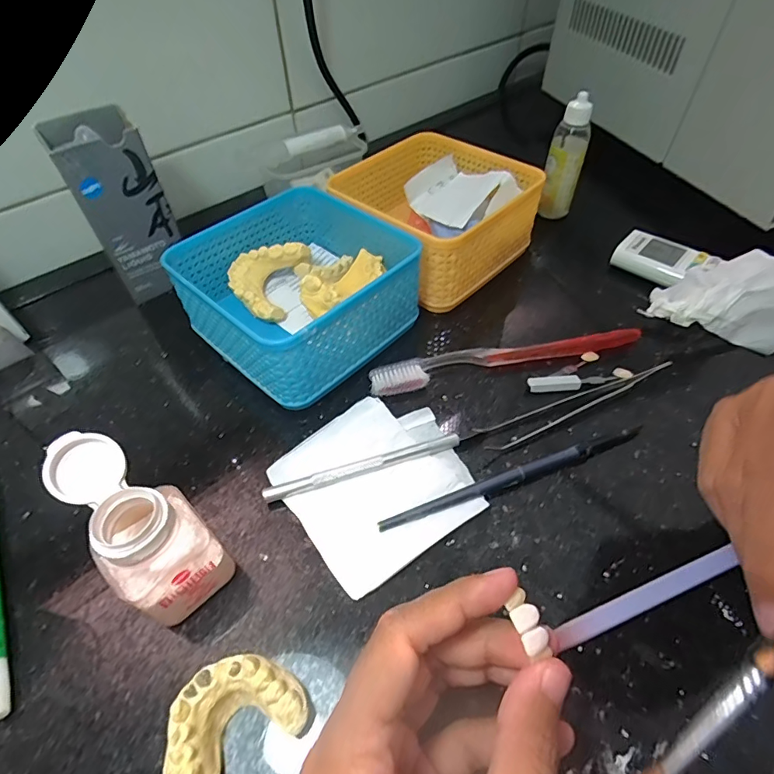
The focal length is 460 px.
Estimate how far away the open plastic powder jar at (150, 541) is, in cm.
20.8
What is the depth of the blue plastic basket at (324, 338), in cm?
32.2
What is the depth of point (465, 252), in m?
0.345
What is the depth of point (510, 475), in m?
0.252
